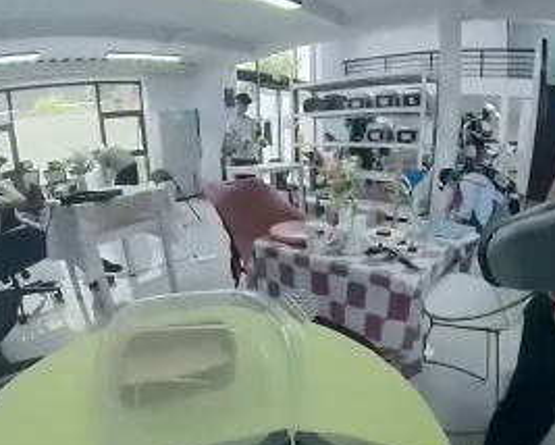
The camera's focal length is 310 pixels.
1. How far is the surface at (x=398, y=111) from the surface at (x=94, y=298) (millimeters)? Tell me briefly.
They're about 3828 mm apart.
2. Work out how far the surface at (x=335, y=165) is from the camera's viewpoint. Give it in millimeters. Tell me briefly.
Depth: 1125 mm.
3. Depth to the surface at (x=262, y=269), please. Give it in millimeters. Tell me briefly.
It's 1169 mm away.
